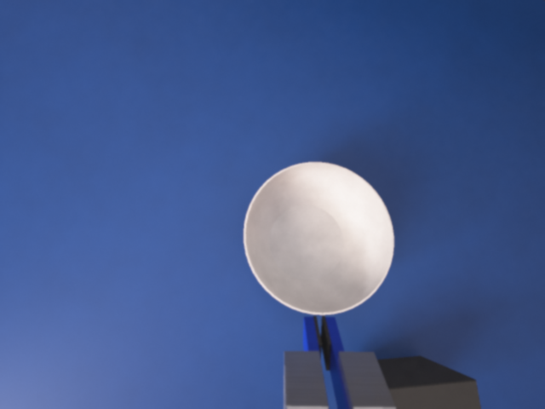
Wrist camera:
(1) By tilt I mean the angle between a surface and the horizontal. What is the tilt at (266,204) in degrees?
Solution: 60°
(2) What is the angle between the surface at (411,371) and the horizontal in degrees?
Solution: 90°
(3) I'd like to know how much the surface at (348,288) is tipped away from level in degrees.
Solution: 64°
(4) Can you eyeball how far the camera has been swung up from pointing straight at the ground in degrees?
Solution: 14°
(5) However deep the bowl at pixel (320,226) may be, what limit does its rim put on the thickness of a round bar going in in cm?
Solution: 12 cm
